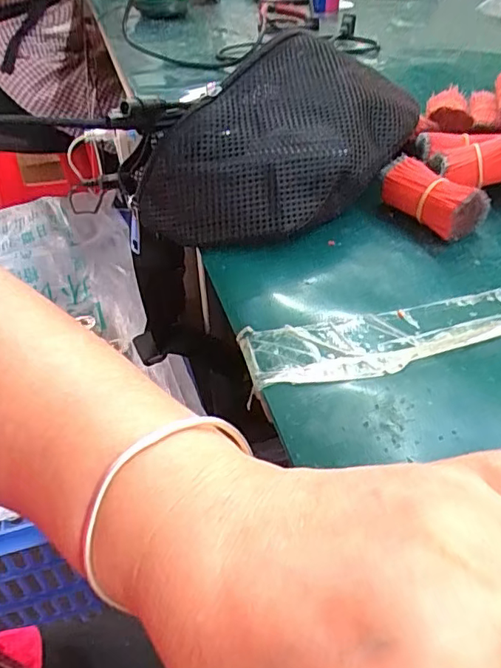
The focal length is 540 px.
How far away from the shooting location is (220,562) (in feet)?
0.481

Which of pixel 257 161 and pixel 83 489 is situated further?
pixel 257 161

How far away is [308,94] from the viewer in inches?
15.04

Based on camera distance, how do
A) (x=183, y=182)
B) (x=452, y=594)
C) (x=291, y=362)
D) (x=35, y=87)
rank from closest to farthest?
(x=452, y=594) < (x=291, y=362) < (x=183, y=182) < (x=35, y=87)

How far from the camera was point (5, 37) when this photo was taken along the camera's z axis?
3.167 ft

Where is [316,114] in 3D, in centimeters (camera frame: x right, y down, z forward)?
(4.6, -15.4, 37.8)

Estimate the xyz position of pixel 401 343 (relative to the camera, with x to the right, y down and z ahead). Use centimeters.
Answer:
(8.3, 0.5, 29.6)

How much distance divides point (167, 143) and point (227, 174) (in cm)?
4.5

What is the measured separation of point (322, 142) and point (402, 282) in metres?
0.112

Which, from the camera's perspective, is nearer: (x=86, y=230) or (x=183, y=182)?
(x=183, y=182)

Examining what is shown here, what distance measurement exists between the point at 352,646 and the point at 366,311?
223mm

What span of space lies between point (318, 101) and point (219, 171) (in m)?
0.095

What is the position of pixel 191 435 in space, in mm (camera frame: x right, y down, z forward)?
(-20, 35, 183)

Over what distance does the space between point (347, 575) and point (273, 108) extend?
12.68 inches

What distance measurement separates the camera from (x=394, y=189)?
383 mm

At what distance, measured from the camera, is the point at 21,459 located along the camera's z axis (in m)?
0.187

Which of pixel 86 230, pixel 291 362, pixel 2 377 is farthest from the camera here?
pixel 86 230

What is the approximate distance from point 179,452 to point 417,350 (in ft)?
0.536

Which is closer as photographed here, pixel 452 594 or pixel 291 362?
pixel 452 594

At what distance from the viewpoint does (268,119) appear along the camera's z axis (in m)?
0.368

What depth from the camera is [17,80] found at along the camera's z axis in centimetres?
104.7

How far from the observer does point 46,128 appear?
3.619ft

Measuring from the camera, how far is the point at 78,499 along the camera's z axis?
0.564ft
